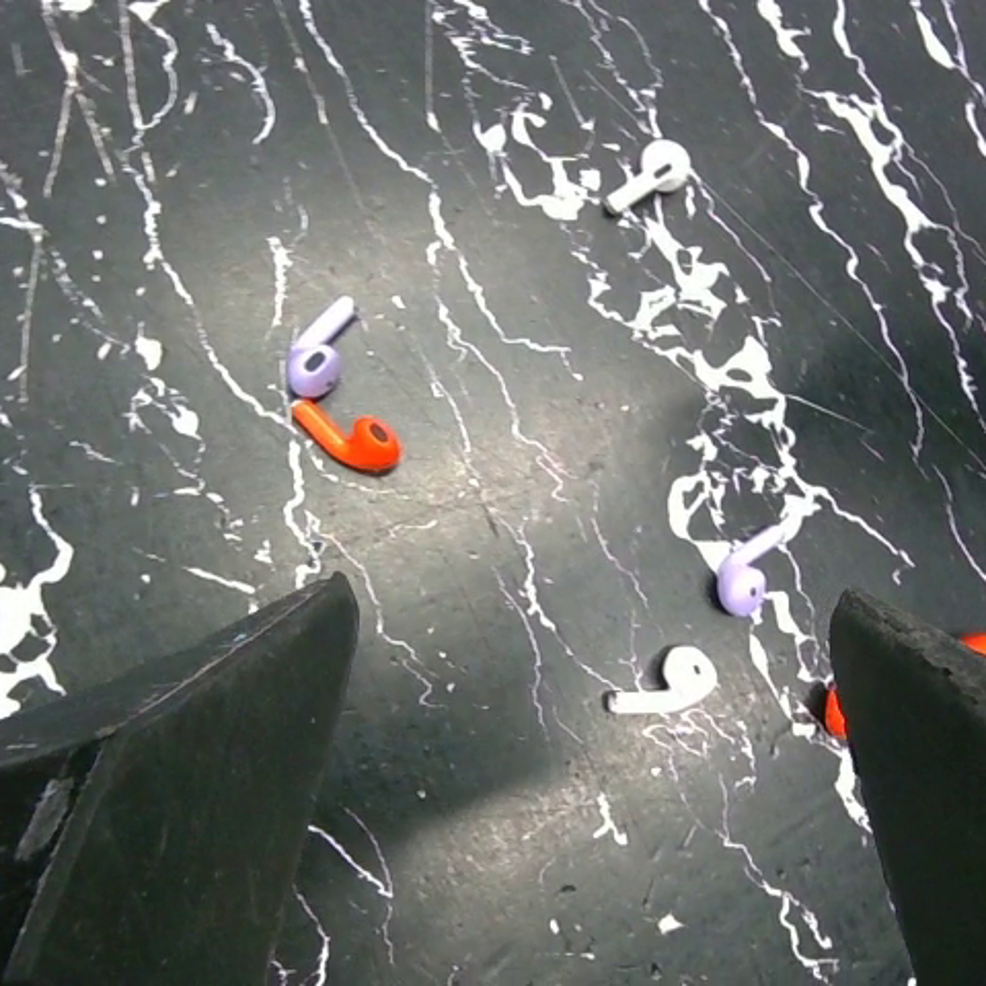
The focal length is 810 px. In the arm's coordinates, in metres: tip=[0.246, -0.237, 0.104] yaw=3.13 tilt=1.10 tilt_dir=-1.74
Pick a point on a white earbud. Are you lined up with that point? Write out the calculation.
White earbud: pixel (687, 668)
Spot straight below the gripper: (497, 625)
Gap right in the image ≈ 0.056 m
Gap up in the image ≈ -0.012 m
Image right, in the arm's axes = (cos(yaw), sin(yaw)) = (cos(3.13), sin(3.13)) = (-1.000, 0.012)
Image up, in the arm's axes = (-sin(yaw), cos(yaw)) = (-0.012, -1.000)
Move = gap right × image right + gap up × image up = 0.056 × (-1.000, 0.012) + (-0.012) × (-0.012, -1.000) = (-0.056, 0.013) m
Goal = tip + move = (0.246, -0.237) + (-0.056, 0.013) = (0.190, -0.224) m
Length of the move = √((-0.056)² + 0.013²) = 0.057 m
Lined up (within 0.02 m)? 0.057 ≥ 0.02, so no
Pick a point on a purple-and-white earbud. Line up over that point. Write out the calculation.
Purple-and-white earbud: pixel (313, 360)
Spot straight below the gripper: (497, 625)
Gap right in the image ≈ -0.055 m
Gap up in the image ≈ 0.068 m
Image right, in the arm's axes = (cos(yaw), sin(yaw)) = (cos(3.13), sin(3.13)) = (-1.000, 0.012)
Image up, in the arm's axes = (-sin(yaw), cos(yaw)) = (-0.012, -1.000)
Move = gap right × image right + gap up × image up = -0.055 × (-1.000, 0.012) + 0.068 × (-0.012, -1.000) = (0.054, -0.069) m
Goal = tip + move = (0.246, -0.237) + (0.054, -0.069) = (0.300, -0.306) m
Length of the move = √(0.054² + (-0.069)²) = 0.088 m
Lined up before moving (within 0.02 m)? 0.088 ≥ 0.02, so no
